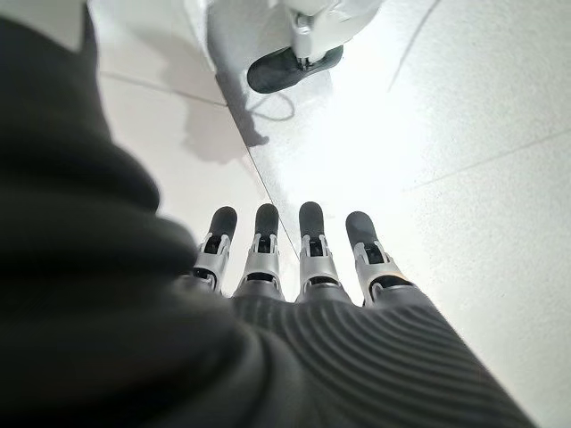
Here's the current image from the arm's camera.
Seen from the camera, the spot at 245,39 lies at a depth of 465 millimetres.
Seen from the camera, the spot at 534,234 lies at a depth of 483 millimetres.
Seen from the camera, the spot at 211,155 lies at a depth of 316 millimetres.
